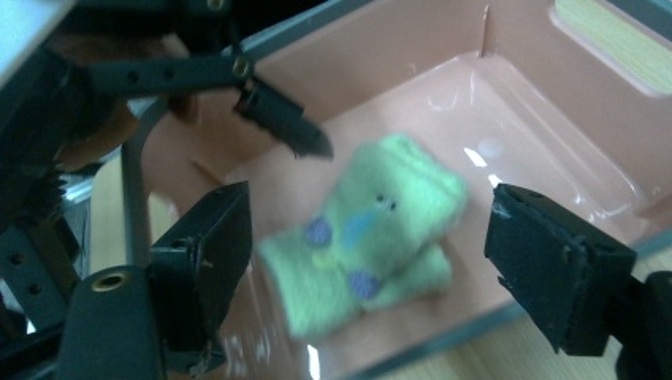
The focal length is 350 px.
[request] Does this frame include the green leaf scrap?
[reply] No.
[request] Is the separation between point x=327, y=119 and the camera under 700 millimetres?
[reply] Yes.
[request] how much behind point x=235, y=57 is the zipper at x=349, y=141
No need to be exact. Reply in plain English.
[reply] I can't find the zipper in this picture.
